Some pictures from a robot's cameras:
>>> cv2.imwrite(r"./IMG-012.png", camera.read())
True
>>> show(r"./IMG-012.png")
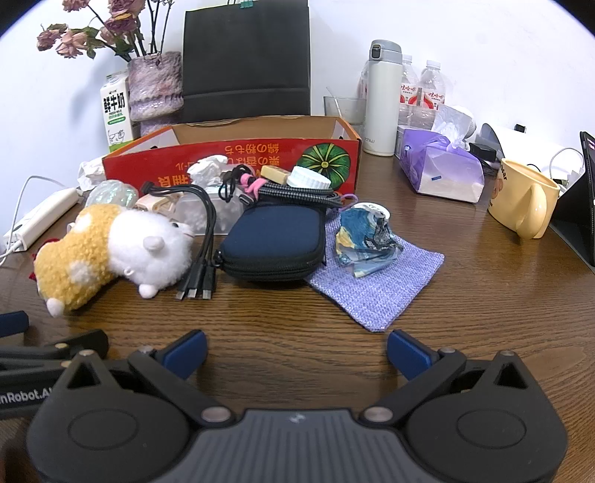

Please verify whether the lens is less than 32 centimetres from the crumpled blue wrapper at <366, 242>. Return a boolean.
True
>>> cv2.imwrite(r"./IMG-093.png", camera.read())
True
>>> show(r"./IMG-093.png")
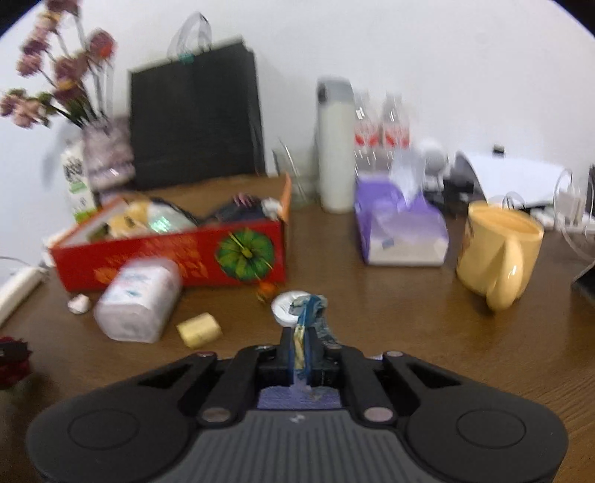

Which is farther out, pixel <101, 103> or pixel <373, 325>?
pixel <101, 103>
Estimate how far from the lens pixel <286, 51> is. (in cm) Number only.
42.6
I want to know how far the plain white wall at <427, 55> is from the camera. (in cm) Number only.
40.9
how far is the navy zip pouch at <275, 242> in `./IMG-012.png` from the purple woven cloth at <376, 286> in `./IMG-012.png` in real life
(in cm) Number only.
7.3
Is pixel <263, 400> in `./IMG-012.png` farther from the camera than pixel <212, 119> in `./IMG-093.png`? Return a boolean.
False
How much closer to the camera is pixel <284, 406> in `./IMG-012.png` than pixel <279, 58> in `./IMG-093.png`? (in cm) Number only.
31.1
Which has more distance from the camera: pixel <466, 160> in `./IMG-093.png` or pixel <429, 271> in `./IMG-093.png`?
pixel <466, 160> in `./IMG-093.png`
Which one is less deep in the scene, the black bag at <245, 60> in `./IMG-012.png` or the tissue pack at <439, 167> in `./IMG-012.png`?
tissue pack
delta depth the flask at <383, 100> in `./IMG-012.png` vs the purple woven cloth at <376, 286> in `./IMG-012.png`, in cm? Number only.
22.9
